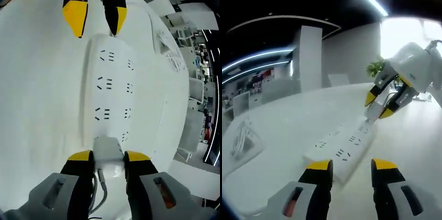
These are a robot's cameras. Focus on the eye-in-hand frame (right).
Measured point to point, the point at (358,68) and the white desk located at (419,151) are 278.7 centimetres apart.
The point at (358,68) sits 255.6 centimetres from the camera.
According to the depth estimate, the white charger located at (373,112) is 22.3 centimetres from the camera.
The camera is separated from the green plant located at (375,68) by 83.3 centimetres.
